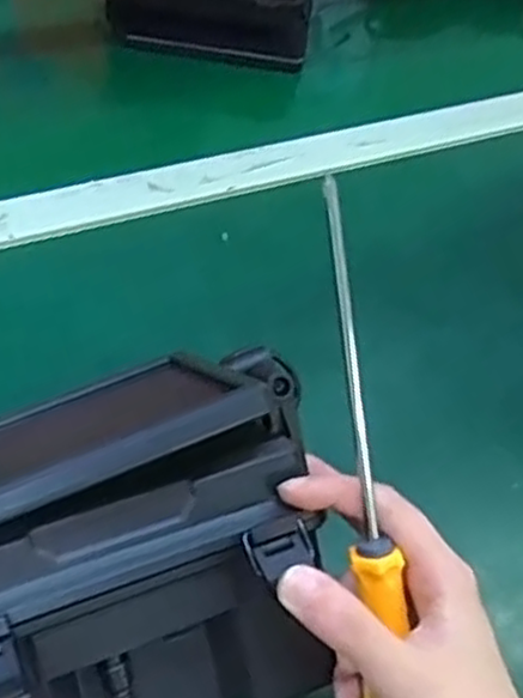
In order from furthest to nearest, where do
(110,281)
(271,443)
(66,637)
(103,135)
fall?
(103,135), (110,281), (271,443), (66,637)

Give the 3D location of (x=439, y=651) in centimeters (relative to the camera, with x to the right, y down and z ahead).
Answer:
(6.7, 11.4, 32.1)

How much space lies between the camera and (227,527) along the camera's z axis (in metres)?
0.33

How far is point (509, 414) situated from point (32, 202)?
0.36 m

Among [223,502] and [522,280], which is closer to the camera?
[223,502]

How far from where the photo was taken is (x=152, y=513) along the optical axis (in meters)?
0.32

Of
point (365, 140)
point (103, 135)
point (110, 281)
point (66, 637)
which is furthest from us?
point (103, 135)

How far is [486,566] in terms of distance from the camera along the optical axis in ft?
1.91

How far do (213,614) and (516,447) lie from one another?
0.27 m

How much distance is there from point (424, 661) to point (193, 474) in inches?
4.33

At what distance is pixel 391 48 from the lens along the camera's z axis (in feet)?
3.37

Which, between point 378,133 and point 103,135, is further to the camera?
point 103,135

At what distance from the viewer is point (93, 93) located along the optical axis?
0.80 m

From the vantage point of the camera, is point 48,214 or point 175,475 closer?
point 175,475

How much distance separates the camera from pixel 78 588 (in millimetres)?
312

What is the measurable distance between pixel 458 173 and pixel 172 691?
0.46 metres

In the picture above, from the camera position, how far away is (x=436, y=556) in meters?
0.34

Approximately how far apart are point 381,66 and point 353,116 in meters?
0.08

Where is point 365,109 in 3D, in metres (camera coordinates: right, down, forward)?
(0.134, -0.310, 1.086)

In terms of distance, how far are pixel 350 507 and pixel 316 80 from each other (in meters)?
0.87

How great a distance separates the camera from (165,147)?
0.84 metres

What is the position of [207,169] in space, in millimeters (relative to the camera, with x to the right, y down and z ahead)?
(-41, -137, 634)

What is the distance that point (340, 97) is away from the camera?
1.10m
